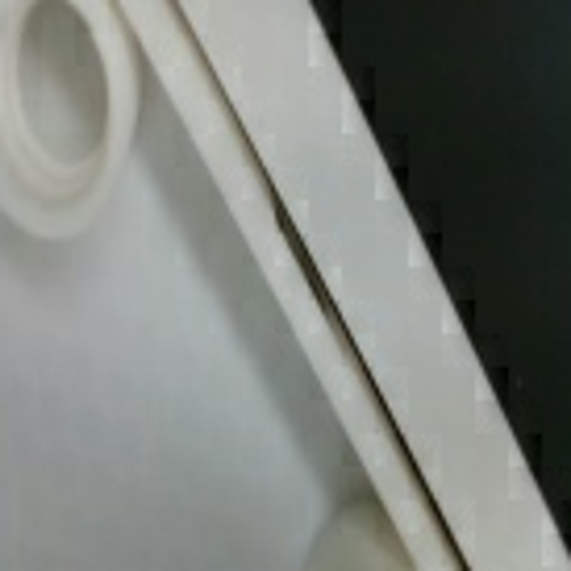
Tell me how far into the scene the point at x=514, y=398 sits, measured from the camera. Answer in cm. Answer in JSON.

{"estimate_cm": 19.2}

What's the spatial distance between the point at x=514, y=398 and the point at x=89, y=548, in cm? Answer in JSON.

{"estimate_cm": 12.4}

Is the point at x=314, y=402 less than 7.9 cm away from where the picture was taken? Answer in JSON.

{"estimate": false}

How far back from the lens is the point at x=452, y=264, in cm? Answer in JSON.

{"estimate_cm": 18.3}

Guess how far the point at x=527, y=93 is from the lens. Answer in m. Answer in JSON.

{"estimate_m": 0.177}

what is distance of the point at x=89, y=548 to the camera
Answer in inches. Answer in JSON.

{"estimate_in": 7.1}

